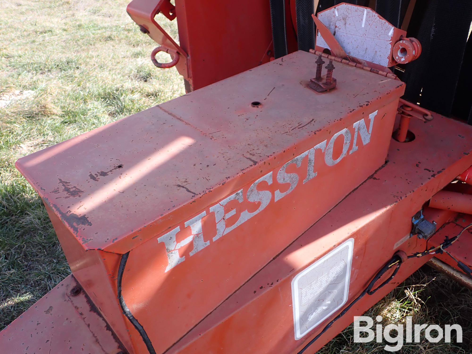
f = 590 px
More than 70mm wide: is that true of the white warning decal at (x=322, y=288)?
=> Yes.
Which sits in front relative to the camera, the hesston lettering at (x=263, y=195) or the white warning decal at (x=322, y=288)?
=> the hesston lettering
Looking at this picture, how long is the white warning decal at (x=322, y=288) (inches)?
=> It comes to about 11.2in.
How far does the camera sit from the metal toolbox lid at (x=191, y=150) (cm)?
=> Around 126.6cm.
